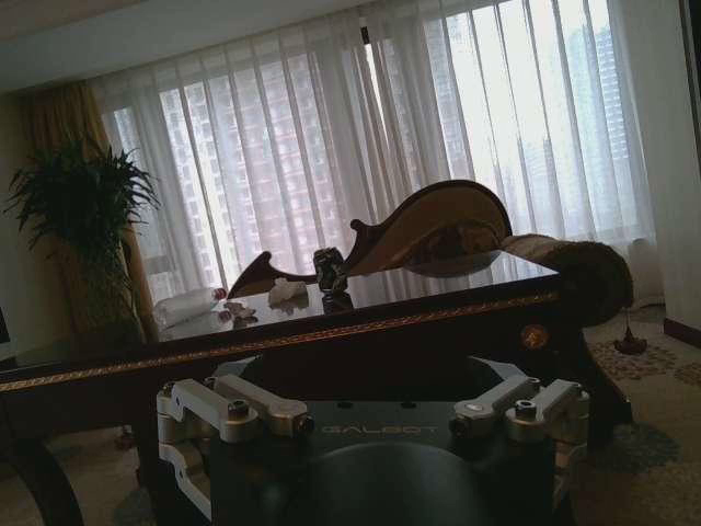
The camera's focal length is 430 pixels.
Distance of the can from the lens (m)? Answer: 0.92m.
Camera-to-spot at (403, 112) range (m)? Answer: That's 2.87m.
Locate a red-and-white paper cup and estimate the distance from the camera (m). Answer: The camera can't see the red-and-white paper cup from here.
